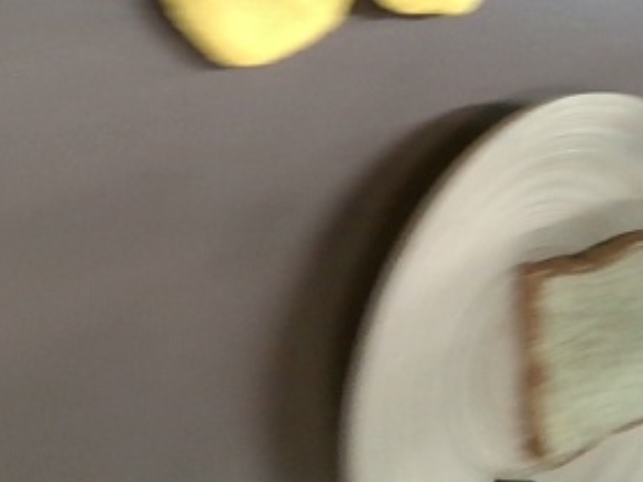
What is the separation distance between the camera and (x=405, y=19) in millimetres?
423

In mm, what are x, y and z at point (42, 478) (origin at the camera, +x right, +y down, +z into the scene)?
(-111, 95, 355)

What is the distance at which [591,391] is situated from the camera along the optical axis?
1.677 feet

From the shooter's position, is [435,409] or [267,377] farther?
[435,409]

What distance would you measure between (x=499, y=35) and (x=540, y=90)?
0.146 feet

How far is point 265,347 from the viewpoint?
40.9cm

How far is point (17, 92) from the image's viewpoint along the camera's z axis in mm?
322

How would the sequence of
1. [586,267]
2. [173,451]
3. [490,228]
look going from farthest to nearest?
[586,267], [490,228], [173,451]

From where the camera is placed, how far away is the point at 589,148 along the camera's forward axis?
475mm

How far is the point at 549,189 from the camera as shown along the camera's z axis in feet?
1.564

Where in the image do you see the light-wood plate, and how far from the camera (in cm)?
[451,395], 46.9 cm

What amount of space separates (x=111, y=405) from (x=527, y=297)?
234mm

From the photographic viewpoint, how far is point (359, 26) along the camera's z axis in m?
0.408

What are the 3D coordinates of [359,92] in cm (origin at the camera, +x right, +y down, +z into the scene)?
(1.7, -6.9, 41.5)

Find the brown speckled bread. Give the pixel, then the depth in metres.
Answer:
(623,336), 0.515 metres

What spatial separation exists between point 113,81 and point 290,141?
88 millimetres

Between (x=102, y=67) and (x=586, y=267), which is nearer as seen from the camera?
(x=102, y=67)

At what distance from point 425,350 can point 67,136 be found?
0.206 metres

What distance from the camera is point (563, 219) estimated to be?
0.496 m
